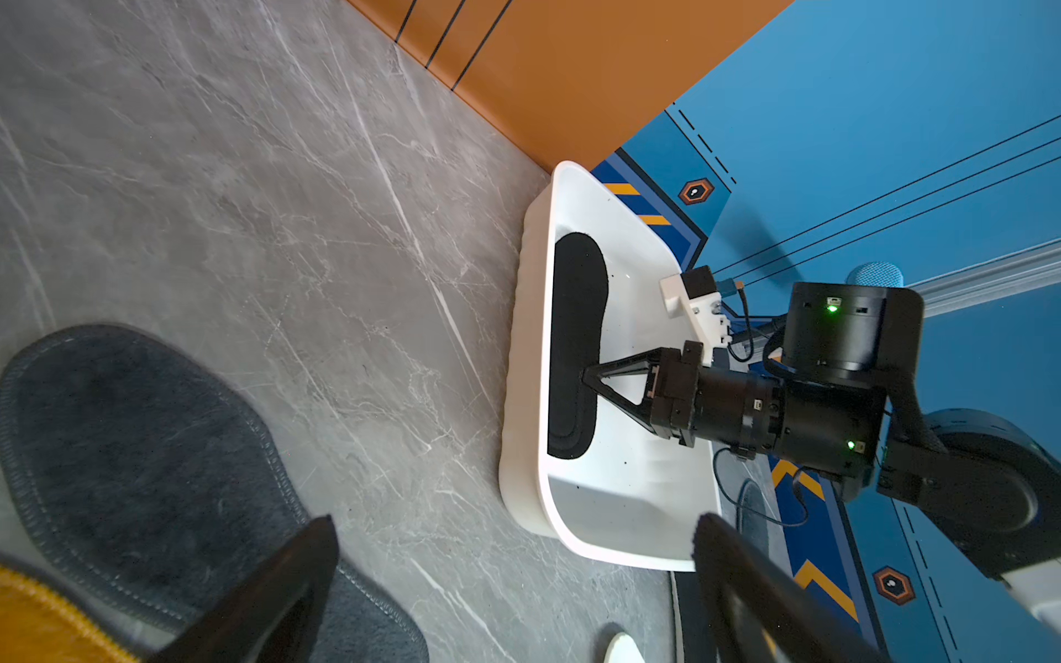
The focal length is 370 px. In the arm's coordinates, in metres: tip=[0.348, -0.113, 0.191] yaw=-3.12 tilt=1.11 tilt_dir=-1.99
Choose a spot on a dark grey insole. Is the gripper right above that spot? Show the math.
Dark grey insole: pixel (152, 493)
Spot straight below the gripper: (319, 533)
Gap right in the picture ≈ -0.078 m
Gap up in the picture ≈ 0.016 m
Picture right, in the arm's axes = (cos(yaw), sin(yaw)) = (cos(-3.12), sin(-3.12)) = (-1.000, -0.022)
Picture up, in the arm's axes = (-sin(yaw), cos(yaw)) = (0.022, -1.000)
Move = gap right × picture right + gap up × picture up = -0.078 × (-1.000, -0.022) + 0.016 × (0.022, -1.000) = (0.078, -0.014) m
Goal = tip + move = (0.348, -0.113) + (0.078, -0.014) = (0.426, -0.127) m
Distance to move = √(0.078² + (-0.014)²) = 0.079 m
Lined up (within 0.02 m)? 0.079 ≥ 0.02, so no
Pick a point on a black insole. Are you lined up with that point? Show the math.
Black insole: pixel (580, 270)
Spot straight below the gripper: (319, 533)
Gap right in the picture ≈ 0.223 m
Gap up in the picture ≈ 0.259 m
Picture right, in the arm's axes = (cos(yaw), sin(yaw)) = (cos(-3.12), sin(-3.12)) = (-1.000, -0.022)
Picture up, in the arm's axes = (-sin(yaw), cos(yaw)) = (0.022, -1.000)
Move = gap right × picture right + gap up × picture up = 0.223 × (-1.000, -0.022) + 0.259 × (0.022, -1.000) = (-0.217, -0.264) m
Goal = tip + move = (0.348, -0.113) + (-0.217, -0.264) = (0.131, -0.377) m
Distance to move = √((-0.217)² + (-0.264)²) = 0.342 m
Lined up (within 0.02 m)? 0.342 ≥ 0.02, so no
